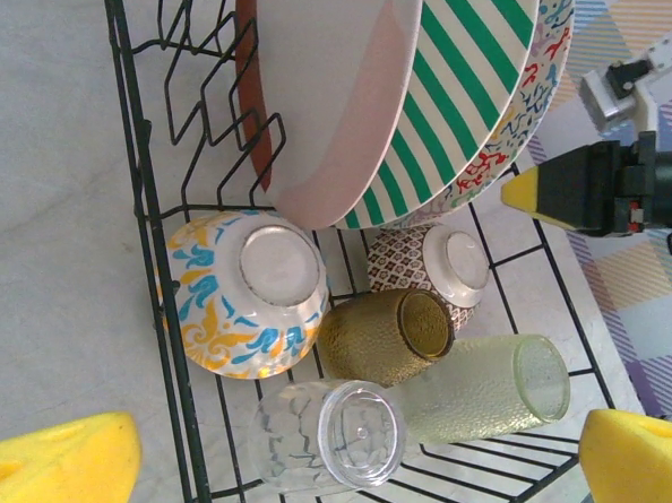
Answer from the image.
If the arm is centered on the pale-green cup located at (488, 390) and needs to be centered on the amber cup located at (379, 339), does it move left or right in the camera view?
left

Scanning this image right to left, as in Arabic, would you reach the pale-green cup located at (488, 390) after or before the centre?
before

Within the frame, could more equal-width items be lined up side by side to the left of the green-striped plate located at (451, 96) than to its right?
yes

